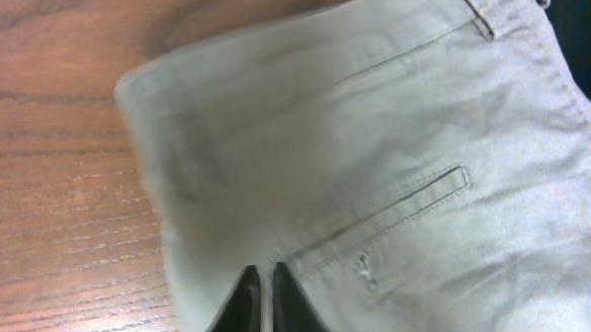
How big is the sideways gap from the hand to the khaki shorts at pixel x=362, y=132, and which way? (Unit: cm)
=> right by 6.5 cm
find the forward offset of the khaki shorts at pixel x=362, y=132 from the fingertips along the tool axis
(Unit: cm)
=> 13.9 cm
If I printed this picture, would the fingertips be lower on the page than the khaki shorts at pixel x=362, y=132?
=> yes
